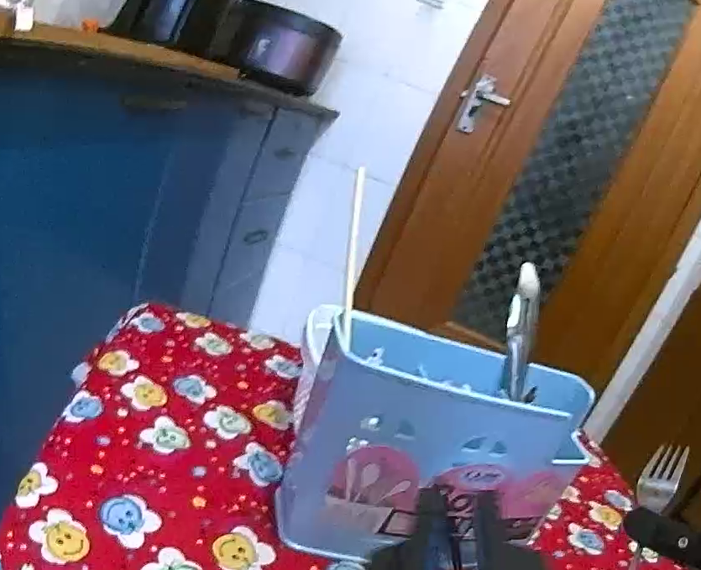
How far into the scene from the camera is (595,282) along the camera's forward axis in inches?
57.40

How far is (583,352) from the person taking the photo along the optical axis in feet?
4.965

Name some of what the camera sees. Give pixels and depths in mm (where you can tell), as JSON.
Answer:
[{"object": "red flowered tablecloth", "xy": [138, 534], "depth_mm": 268}, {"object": "metal utensil", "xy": [521, 332], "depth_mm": 338}, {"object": "wooden door", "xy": [583, 131], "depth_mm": 1368}, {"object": "chopstick", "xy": [353, 248]}, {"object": "light blue utensil holder", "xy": [440, 433], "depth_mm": 275}, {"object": "metal fork", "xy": [660, 479], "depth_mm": 234}]

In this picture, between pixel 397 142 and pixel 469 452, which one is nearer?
pixel 469 452

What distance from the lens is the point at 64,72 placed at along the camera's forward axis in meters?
0.484

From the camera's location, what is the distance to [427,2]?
1.384 meters

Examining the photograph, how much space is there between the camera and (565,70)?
4.360ft

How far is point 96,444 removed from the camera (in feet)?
1.060

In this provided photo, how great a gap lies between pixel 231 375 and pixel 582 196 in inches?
50.35

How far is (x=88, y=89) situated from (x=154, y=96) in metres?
0.152

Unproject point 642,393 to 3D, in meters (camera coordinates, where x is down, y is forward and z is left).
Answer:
(0.303, 1.322, -0.850)

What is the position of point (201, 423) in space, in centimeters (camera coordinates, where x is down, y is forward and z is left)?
(10.3, 38.8, 12.0)

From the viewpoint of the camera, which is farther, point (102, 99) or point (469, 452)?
point (102, 99)

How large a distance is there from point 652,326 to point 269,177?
1.234 m

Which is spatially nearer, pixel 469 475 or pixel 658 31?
pixel 469 475

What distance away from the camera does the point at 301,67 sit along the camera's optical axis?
1255 mm

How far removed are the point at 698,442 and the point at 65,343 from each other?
129.4cm

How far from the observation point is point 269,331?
1.734 m
